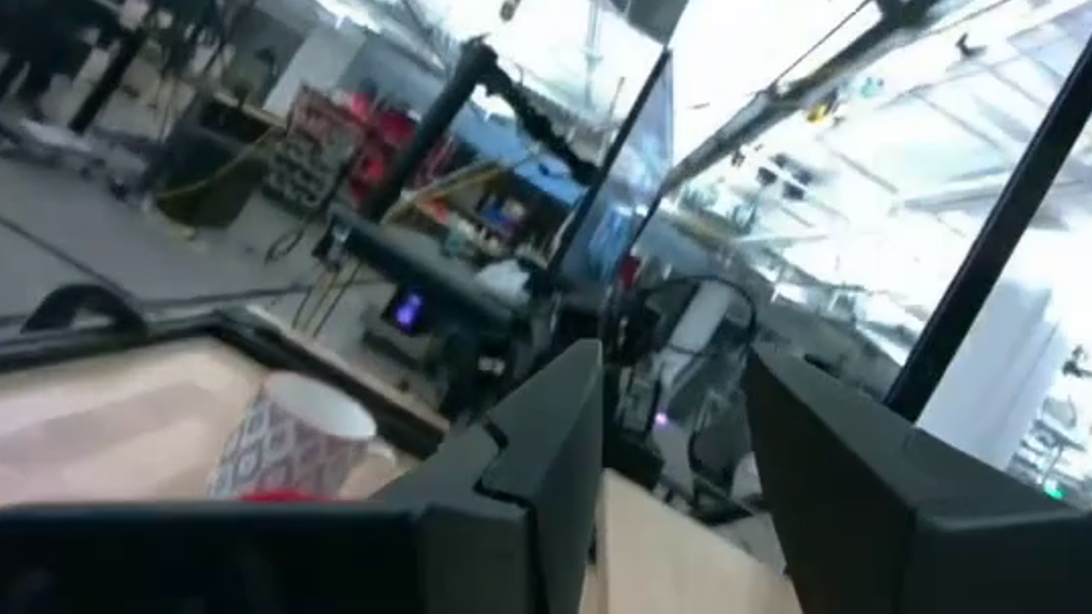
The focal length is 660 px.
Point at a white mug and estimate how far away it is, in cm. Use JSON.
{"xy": [301, 438], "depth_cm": 41.3}
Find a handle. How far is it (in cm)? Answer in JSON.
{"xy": [76, 299], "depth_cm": 51.4}
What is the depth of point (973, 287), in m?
0.785
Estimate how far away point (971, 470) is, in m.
0.065
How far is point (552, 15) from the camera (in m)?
3.933
